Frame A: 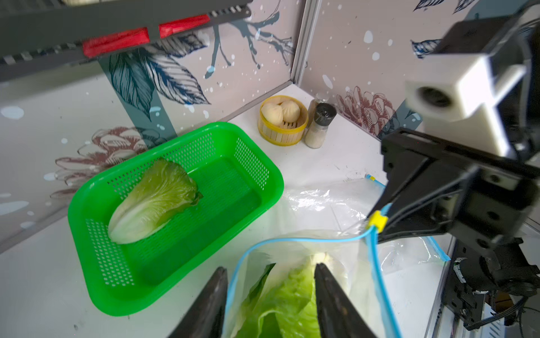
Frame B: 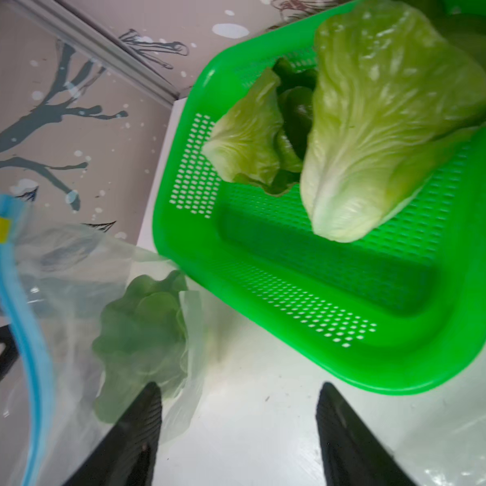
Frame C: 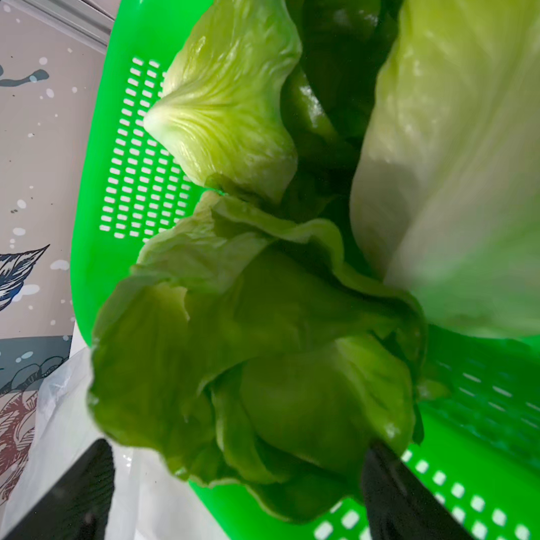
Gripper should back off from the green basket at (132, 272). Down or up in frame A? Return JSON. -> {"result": "up"}
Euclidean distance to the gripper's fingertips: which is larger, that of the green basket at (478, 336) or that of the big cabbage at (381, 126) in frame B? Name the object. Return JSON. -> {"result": "big cabbage"}
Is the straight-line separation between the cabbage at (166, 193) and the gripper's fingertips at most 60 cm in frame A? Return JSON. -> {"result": true}
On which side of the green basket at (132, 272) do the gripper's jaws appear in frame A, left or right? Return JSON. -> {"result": "right"}
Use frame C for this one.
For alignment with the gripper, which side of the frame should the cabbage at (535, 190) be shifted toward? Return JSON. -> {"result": "left"}
